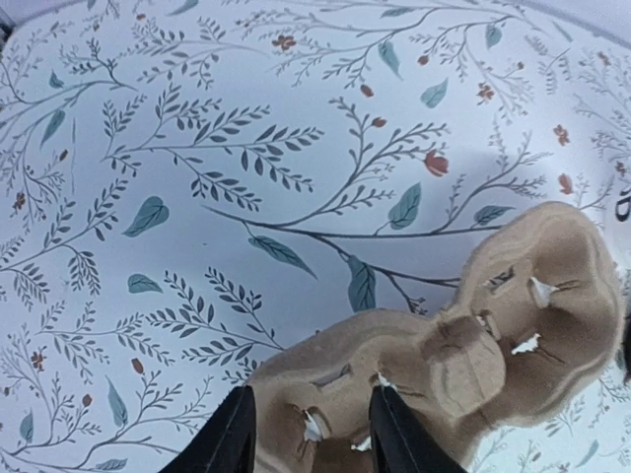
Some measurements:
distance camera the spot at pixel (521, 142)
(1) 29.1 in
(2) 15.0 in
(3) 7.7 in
3
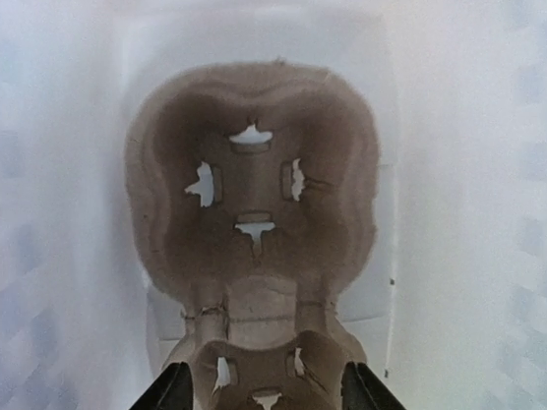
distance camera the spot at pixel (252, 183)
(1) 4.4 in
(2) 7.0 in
2
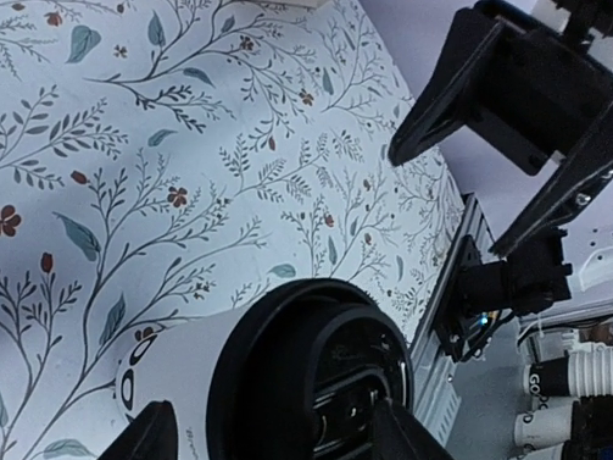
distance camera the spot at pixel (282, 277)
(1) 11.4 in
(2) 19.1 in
1
